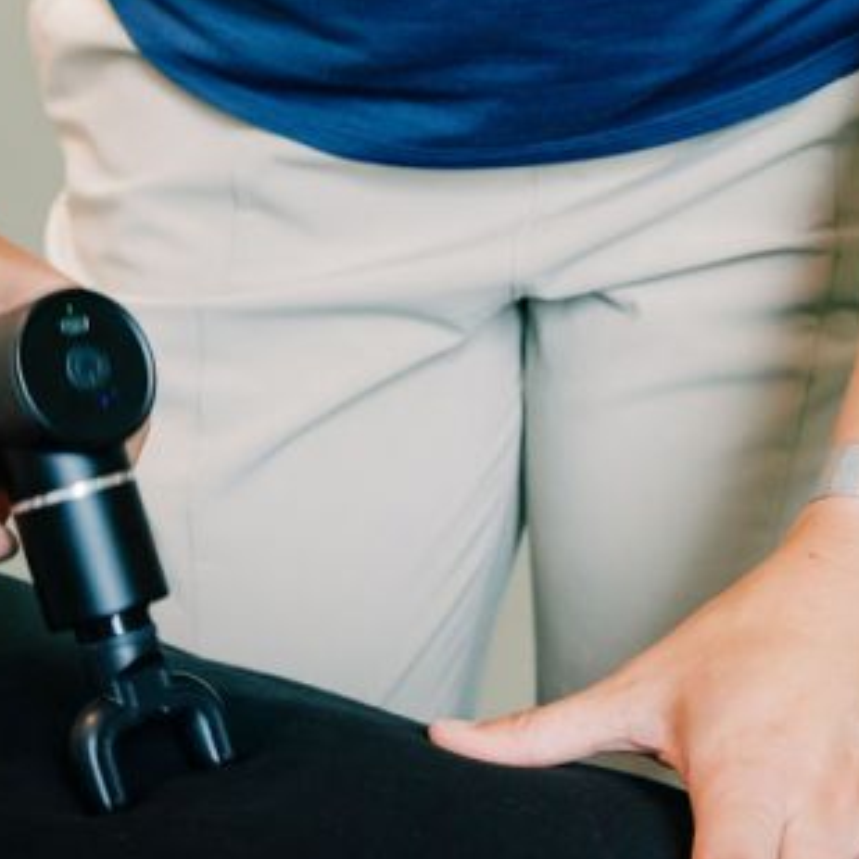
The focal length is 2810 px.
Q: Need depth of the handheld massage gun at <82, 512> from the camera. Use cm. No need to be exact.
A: I'd estimate 82 centimeters.
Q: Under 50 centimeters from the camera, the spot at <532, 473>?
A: No
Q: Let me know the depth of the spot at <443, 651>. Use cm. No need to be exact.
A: About 109 centimeters.
